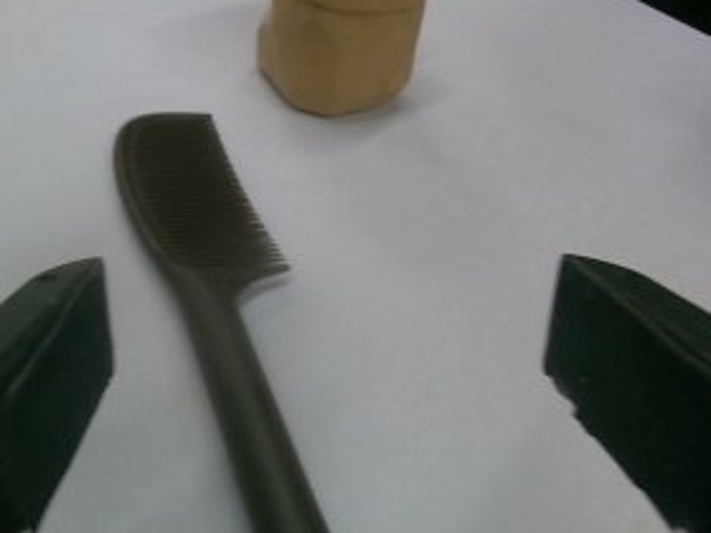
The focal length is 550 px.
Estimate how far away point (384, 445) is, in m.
0.181
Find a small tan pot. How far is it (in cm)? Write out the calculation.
Location: (338, 29)
Edge pixels: (271, 9), (415, 39)
Size in pixels = sqrt((415 - 271)^2 + (39 - 9)^2) = 147 px
Real size ≈ 7.3 cm
Distance = focal length * real size / size in pixels = 550 * 7.3 / 147 = 27.3 cm
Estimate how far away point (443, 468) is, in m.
0.180
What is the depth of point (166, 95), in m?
0.279
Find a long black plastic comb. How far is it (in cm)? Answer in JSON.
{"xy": [201, 232], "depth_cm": 21.9}
